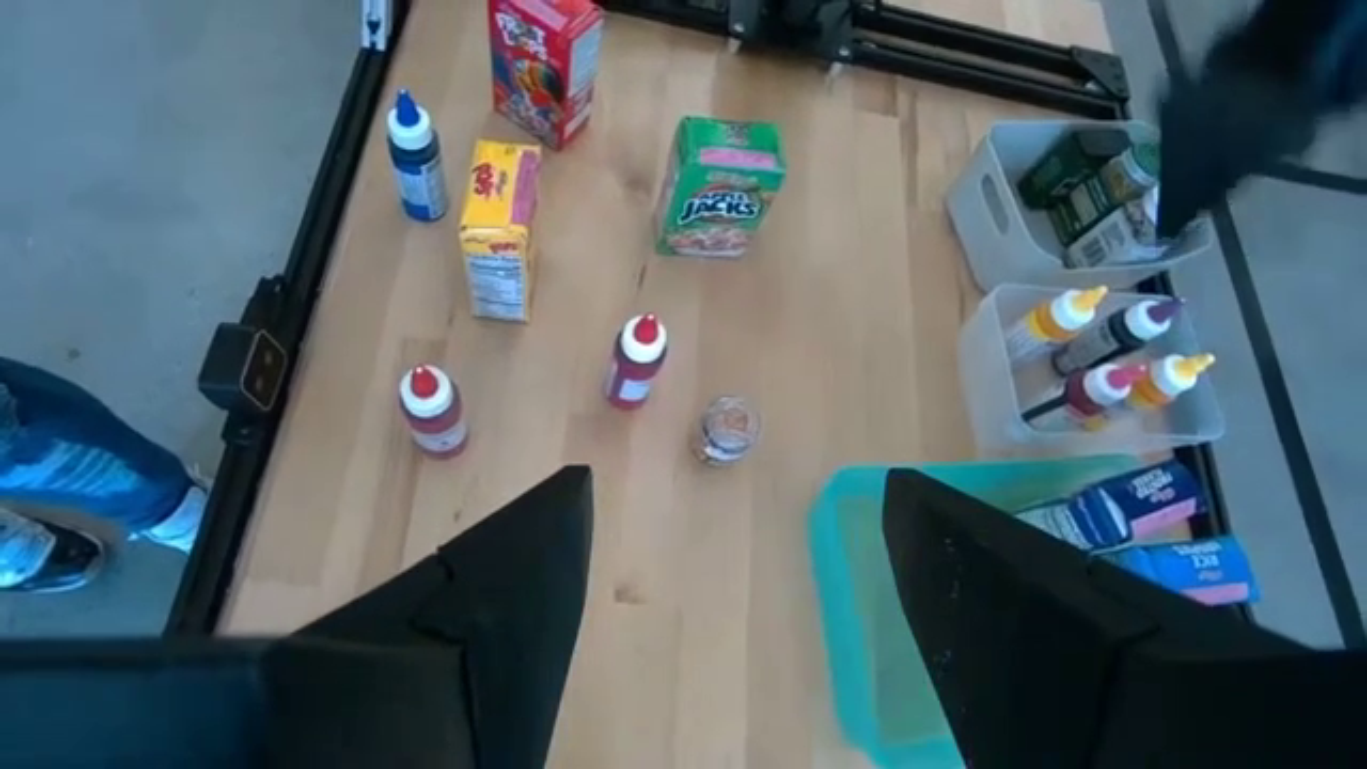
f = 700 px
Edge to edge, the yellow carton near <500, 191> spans 0.04 m.
